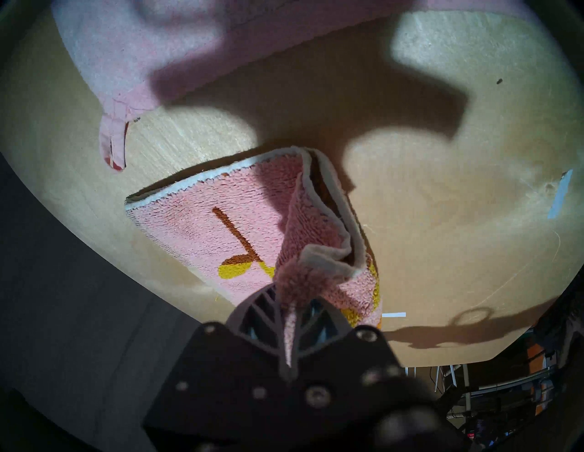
Depth to pixel column 164, row 82, please. Measure in inches. -> 3.9 inches.
Estimate how far from the lens pixel column 450, row 135 is. Measure in inches. -> Roughly 3.9 inches from the viewpoint.
Is it pixel column 485, row 332 or pixel column 258, row 77 that's closer to the camera? -> Going with pixel column 258, row 77.
